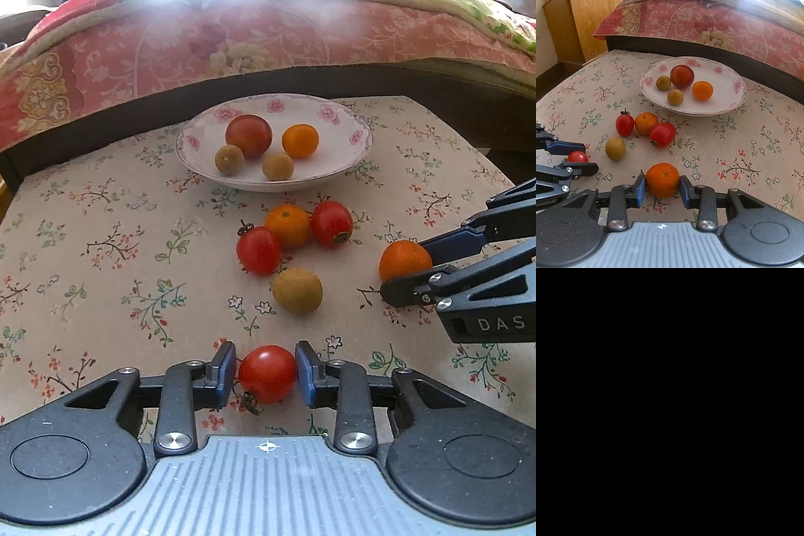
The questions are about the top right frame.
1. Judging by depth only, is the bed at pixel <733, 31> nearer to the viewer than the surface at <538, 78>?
yes
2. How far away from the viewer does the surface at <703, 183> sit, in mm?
164 mm
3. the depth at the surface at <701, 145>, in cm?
19.6 cm
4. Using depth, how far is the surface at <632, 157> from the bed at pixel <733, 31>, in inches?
12.6 in
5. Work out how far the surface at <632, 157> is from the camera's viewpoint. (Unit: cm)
18.7 cm
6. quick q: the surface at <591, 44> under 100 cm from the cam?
yes
